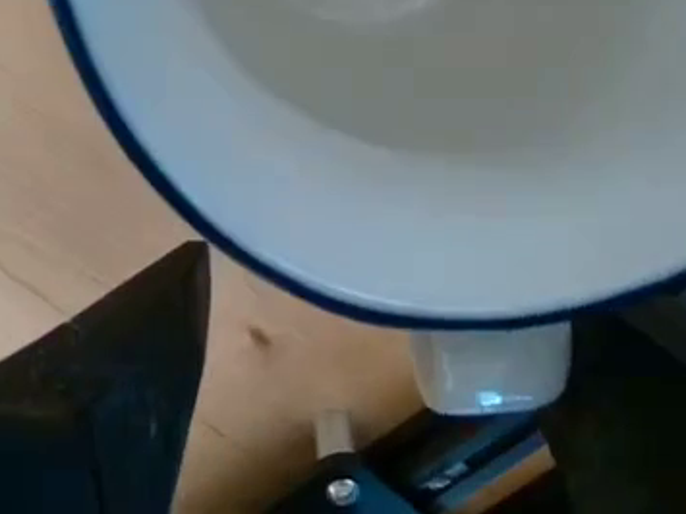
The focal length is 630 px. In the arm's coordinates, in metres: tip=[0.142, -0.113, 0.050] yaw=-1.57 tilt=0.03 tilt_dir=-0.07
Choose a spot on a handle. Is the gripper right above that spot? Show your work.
Handle: pixel (493, 371)
Spot straight below the gripper: (330, 157)
Offset right in the picture ≈ 0.013 m
Offset up in the picture ≈ 0.007 m, after correcting for the viewing angle (in raw pixels, the point is below the landing spot)
Picture right, in the arm's axes = (cos(yaw), sin(yaw)) = (cos(-1.57), sin(-1.57)) = (0.001, -1.000)
Picture up, in the arm's axes = (-sin(yaw), cos(yaw)) = (1.000, 0.001)
Move = offset right × picture right + offset up × picture up = 0.013 × (0.001, -1.000) + 0.007 × (1.000, 0.001) = (0.007, -0.013) m
New position = tip + move = (0.142, -0.113) + (0.007, -0.013) = (0.149, -0.126) m
Distance to move = √(0.007² + (-0.013)²) = 0.015 m
Lined up (within 0.02 m)? 0.015 < 0.02, so yes
